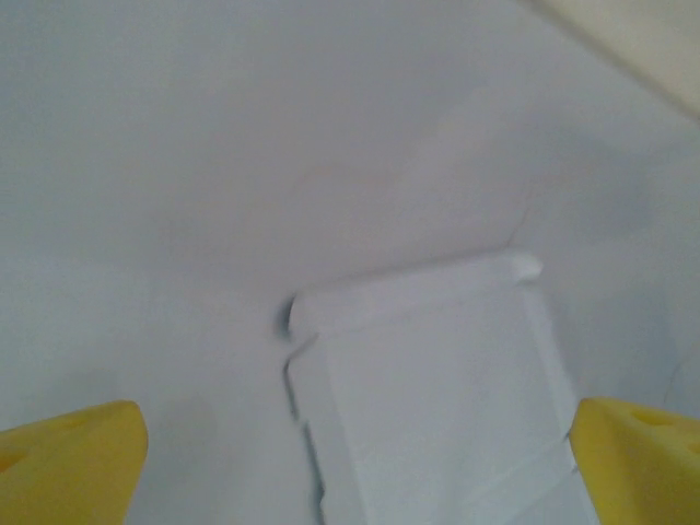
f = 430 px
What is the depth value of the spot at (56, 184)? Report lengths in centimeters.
20.5 cm
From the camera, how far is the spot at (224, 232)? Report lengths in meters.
0.243 m
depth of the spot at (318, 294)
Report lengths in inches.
10.4 in
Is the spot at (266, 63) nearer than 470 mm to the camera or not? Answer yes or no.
yes
